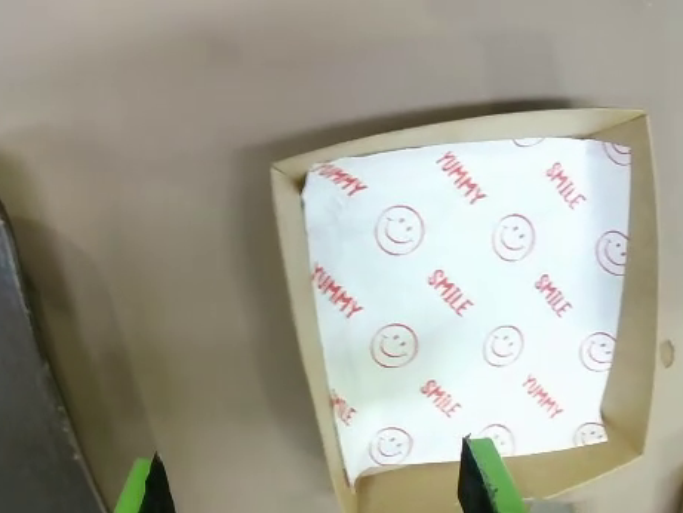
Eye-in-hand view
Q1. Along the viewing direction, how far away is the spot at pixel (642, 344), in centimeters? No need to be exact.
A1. 19 centimeters

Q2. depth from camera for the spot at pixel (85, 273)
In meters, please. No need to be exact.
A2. 0.18 meters

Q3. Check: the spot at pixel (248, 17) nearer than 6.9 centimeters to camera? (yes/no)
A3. No

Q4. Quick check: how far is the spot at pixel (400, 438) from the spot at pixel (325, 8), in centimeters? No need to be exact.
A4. 17 centimeters

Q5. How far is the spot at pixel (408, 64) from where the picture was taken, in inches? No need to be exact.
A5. 7 inches

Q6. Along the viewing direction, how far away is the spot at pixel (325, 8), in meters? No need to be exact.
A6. 0.17 meters

